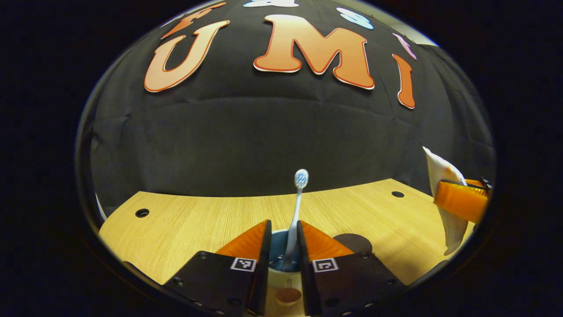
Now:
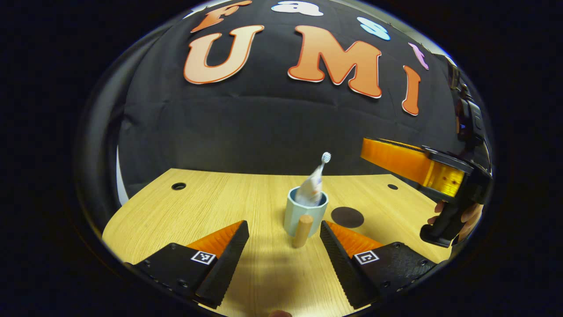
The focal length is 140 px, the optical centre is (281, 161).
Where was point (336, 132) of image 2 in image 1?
[324, 135]
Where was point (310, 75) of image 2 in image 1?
[282, 64]
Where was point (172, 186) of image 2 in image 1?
[136, 213]
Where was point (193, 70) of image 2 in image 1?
[152, 77]
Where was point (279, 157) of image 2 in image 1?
[254, 173]
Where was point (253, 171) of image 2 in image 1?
[224, 192]
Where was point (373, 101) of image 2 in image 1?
[365, 93]
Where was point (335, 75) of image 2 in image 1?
[315, 62]
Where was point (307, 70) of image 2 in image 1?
[278, 59]
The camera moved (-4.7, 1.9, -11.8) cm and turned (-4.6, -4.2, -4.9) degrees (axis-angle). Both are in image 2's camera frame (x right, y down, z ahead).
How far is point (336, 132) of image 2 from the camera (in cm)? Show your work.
In image 1: (324, 135)
Lens distortion: too large to triangulate
Estimated depth ≈ 49.4 cm
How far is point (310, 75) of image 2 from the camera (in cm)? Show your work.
In image 1: (282, 64)
Lens distortion: too large to triangulate
Estimated depth ≈ 38.3 cm
